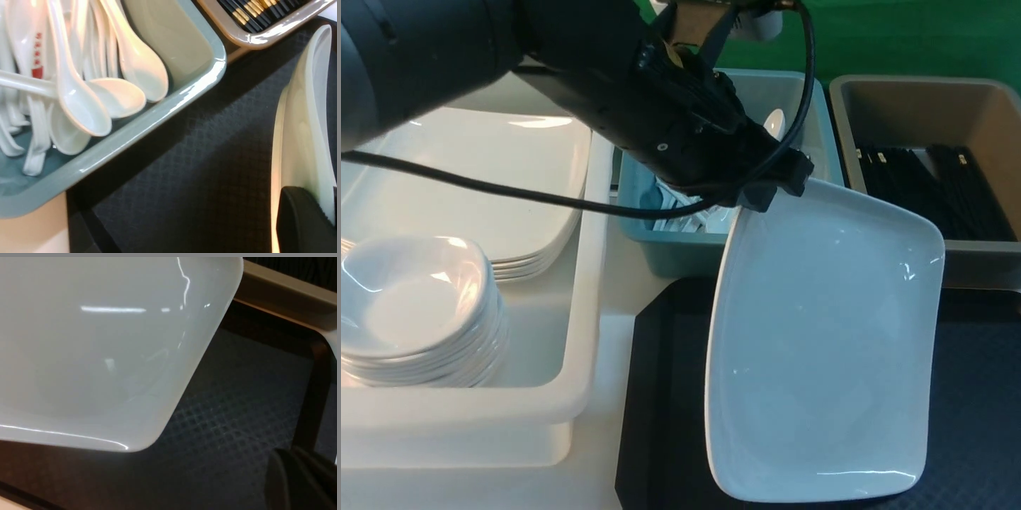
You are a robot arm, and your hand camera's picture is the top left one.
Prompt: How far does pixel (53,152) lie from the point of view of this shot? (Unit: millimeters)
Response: around 299 mm

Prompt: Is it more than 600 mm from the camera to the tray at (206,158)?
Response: no

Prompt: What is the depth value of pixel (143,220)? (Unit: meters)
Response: around 0.303 m

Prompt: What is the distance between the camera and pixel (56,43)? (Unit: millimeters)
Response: around 287 mm

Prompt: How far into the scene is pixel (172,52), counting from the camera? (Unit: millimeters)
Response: around 310 mm

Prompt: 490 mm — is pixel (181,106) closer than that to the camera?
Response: yes

